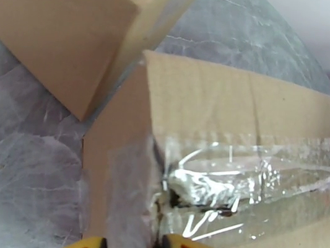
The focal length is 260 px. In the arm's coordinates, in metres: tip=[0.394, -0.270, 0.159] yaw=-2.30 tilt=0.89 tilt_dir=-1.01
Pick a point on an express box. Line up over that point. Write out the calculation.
Express box: at (241, 108)
Spot straight below the gripper: (86, 224)
Offset right in the picture: about 0.057 m
Offset up in the picture: about 0.063 m
Picture right, in the arm's axes = (cos(yaw), sin(yaw)) = (cos(-2.30), sin(-2.30)) = (-0.666, -0.746)
Picture up, in the arm's axes = (-sin(yaw), cos(yaw)) = (0.746, -0.666)
Move = offset right * picture right + offset up * picture up = 0.057 * (-0.666, -0.746) + 0.063 * (0.746, -0.666) = (0.009, -0.084) m
Target = tip + move = (0.394, -0.270) + (0.009, -0.084) = (0.403, -0.354) m
Distance to move = sqrt(0.009^2 + (-0.084)^2) = 0.084 m
Lined up already (within 0.02 m)? 0.084 >= 0.02, so no
